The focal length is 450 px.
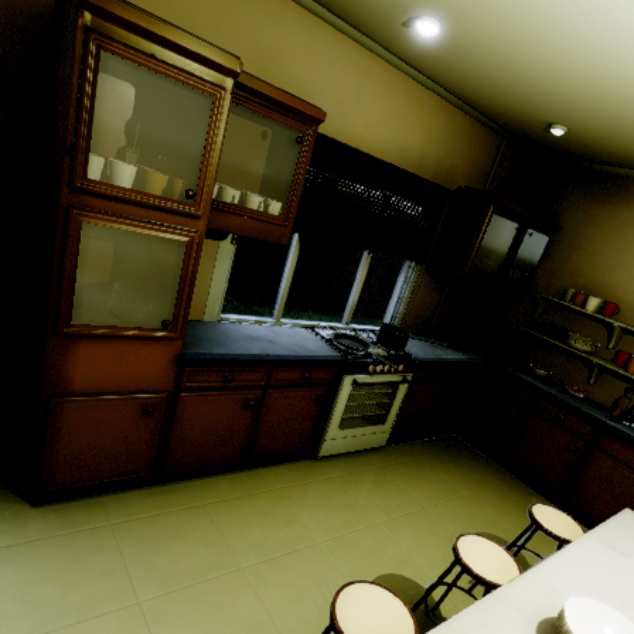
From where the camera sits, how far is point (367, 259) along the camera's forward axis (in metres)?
3.89

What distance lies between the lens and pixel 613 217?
13.4ft

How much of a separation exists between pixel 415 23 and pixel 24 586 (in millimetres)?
3331

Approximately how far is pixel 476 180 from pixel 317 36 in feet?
6.58

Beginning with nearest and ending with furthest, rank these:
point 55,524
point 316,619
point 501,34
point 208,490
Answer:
point 316,619
point 55,524
point 501,34
point 208,490

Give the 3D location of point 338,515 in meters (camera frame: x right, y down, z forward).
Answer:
(0.14, 1.29, 2.79)

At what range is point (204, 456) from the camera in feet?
8.92

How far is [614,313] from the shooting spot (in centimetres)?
399

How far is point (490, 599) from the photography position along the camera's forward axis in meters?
1.37

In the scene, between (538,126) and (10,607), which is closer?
(10,607)

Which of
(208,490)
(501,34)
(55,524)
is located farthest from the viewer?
(208,490)

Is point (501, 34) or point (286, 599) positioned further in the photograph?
point (501, 34)

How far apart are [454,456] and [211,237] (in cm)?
285

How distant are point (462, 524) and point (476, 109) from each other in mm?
3266

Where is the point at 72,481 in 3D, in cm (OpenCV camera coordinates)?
(-125, 86, 229)

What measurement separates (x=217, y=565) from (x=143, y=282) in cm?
153

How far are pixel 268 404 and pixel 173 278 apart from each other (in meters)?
0.96

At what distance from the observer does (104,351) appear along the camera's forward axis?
2172 millimetres

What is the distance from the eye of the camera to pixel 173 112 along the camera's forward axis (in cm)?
247

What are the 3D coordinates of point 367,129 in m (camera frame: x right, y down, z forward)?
(0.36, -1.31, 3.37)

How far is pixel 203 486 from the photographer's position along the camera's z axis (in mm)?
2720

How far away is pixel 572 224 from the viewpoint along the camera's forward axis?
4.37 m

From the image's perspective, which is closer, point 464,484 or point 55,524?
point 55,524
